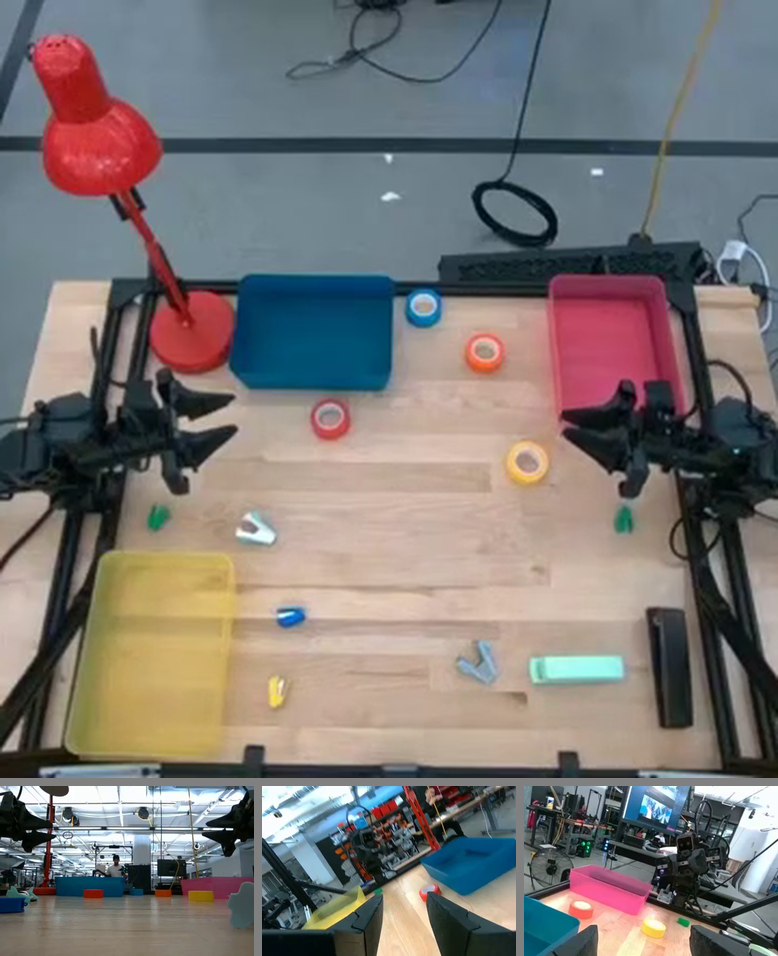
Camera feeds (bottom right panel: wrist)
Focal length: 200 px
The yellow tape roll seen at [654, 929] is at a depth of 509 millimetres.
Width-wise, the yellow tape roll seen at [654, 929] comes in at 60 millimetres.
